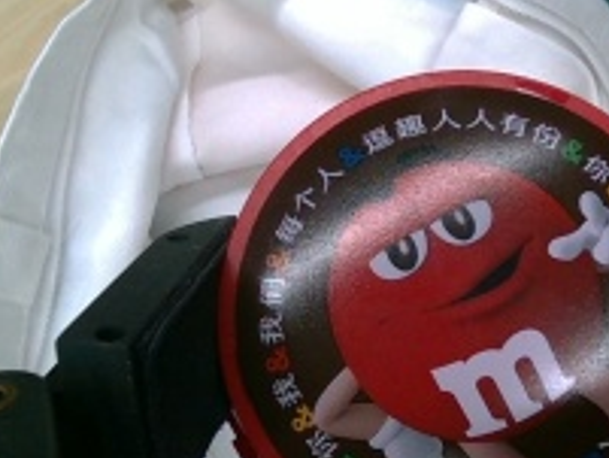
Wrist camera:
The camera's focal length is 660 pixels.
Query: From the camera, how far is the round red tin seen at (471, 316)? In m, please. Digits only.
Result: 0.076
Query: Tell me: the spot at (292, 56) or the spot at (331, 323), which is nearer the camera?
Result: spot at (331, 323)
Query: Depth of the spot at (465, 201) from the viewer? In m, please. Digits only.
Result: 0.079
Query: which one closer to camera, the spot at (595, 338) or the spot at (113, 259)?
Result: spot at (595, 338)
Query: distance from camera to the spot at (286, 444)? In m, please. Digits only.
Result: 0.078
Query: Calculate the distance from the round red tin seen at (471, 316) to the spot at (286, 444). In m, please. Digits only.
Result: 0.027
Query: Please report the distance between the lens and the spot at (416, 453). In m, please. Digits only.
Result: 0.074
